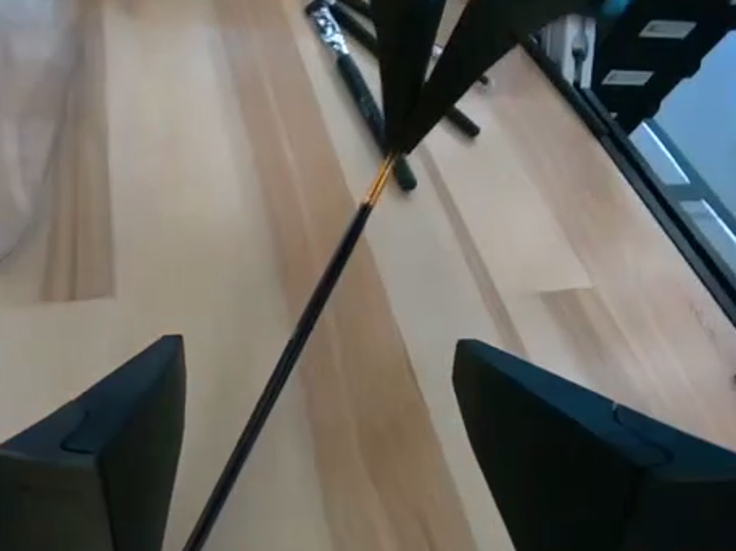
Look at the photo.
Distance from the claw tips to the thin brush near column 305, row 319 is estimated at 6.2 cm.
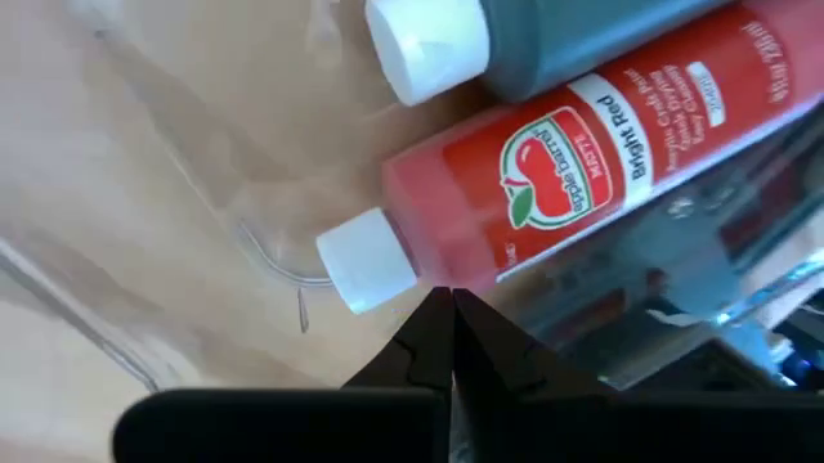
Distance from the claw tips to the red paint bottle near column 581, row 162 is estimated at 5.2 cm.
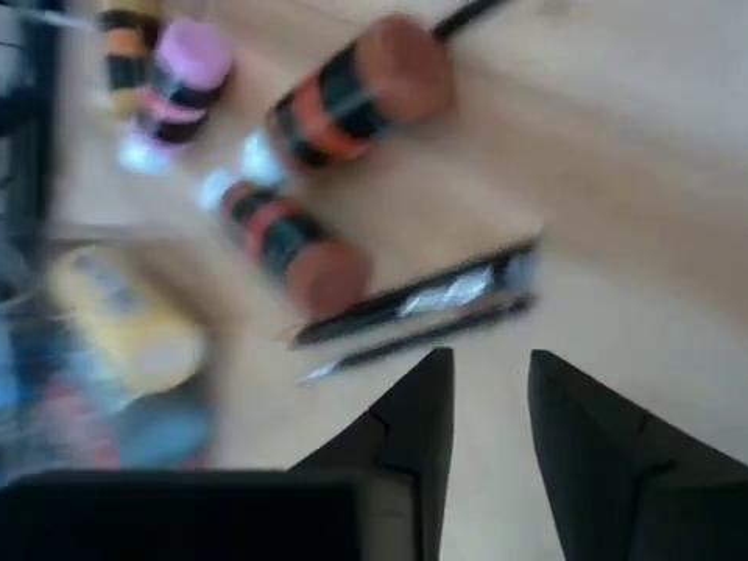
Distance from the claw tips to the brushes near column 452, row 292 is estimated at 7.3 cm.
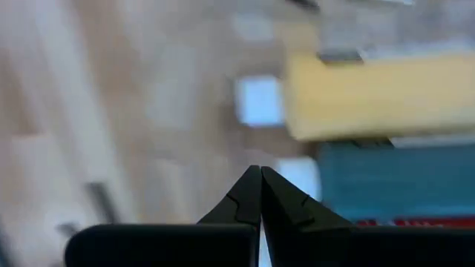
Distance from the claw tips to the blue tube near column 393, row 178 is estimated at 10.0 cm.
